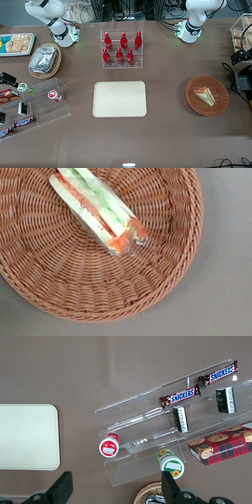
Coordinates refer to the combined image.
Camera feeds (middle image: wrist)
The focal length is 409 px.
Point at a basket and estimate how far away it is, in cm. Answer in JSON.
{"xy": [37, 256], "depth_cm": 59.4}
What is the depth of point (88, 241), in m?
0.587
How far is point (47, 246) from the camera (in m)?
0.591
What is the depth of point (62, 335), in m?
0.636
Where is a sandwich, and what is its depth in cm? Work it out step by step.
Position in the image: (97, 204)
Edge pixels: (82, 222), (114, 192)
Size in pixels = sqrt((114 - 82)^2 + (222 - 192)^2) = 44 px
True size: about 5.3 cm
Distance from the camera = focal length * true size / size in pixels = 409 * 5.3 / 44 = 49.3 cm
